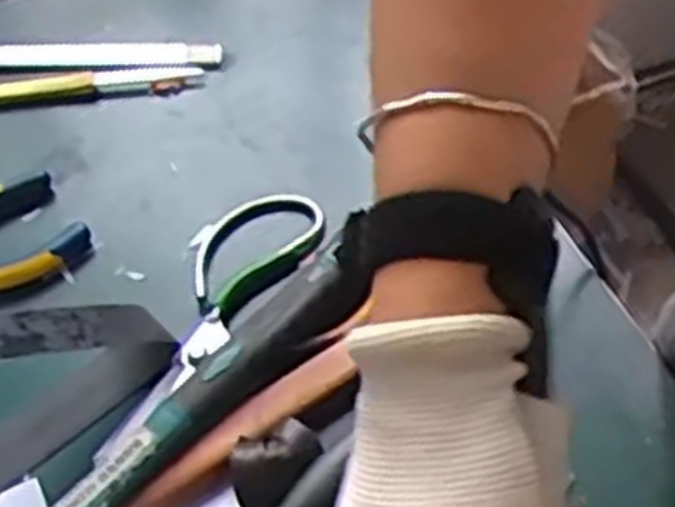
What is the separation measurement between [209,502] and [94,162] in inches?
9.55

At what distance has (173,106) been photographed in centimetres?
67.4

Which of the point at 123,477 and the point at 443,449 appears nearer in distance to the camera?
the point at 443,449

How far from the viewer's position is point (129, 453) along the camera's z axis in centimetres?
49.6

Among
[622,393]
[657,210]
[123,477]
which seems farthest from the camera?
[657,210]

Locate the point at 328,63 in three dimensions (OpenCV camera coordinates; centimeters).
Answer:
(-0.6, -12.6, 71.5)

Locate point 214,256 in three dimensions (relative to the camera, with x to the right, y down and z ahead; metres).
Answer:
(-0.068, 0.002, 0.596)

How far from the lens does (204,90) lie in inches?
27.11

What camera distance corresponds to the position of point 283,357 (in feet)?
1.782

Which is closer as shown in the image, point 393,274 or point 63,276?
point 393,274

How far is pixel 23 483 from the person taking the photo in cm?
51.2

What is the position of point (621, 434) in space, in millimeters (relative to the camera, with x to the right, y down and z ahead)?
(141, 90, 529)

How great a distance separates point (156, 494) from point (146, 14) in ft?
1.159

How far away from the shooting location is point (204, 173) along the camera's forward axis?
2.113 feet

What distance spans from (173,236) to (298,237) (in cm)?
7.3

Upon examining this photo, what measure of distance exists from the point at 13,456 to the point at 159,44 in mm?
292

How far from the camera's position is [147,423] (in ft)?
1.687

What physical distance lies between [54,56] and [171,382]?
0.872 feet

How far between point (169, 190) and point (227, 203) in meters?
0.039

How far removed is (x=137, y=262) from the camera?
600 millimetres

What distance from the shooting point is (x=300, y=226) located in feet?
1.982

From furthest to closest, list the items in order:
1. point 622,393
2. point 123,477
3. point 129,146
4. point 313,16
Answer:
point 313,16 > point 129,146 > point 622,393 > point 123,477

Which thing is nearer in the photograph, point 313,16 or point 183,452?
point 183,452
